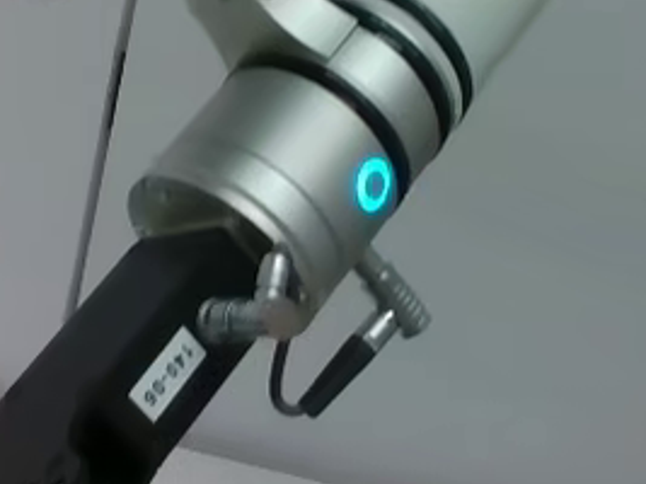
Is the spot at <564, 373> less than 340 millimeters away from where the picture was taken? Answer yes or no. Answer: no
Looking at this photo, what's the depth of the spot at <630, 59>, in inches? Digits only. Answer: 29.5
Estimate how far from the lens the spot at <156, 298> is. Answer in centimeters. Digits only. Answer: 39.9
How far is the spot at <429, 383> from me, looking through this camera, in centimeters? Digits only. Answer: 79.0
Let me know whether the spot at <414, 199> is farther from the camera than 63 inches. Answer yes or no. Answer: no
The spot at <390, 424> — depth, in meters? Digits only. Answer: 0.796
